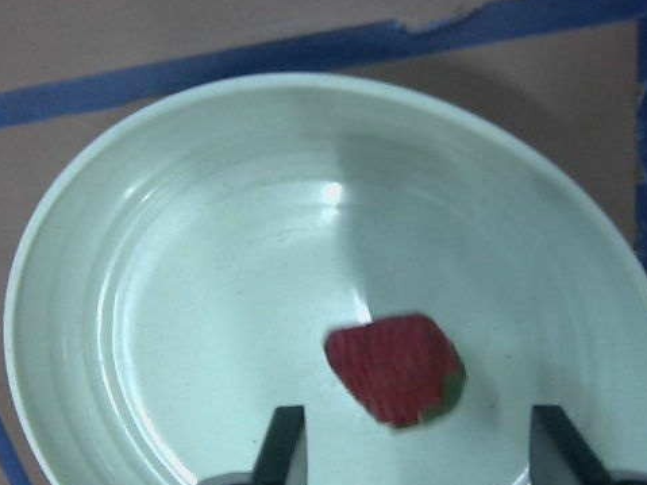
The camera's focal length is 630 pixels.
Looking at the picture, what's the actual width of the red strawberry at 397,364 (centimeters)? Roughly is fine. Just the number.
3
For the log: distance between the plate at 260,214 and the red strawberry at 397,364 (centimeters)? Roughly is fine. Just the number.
6
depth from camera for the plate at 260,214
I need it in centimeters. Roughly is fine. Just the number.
18
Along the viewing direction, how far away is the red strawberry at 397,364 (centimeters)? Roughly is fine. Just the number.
18
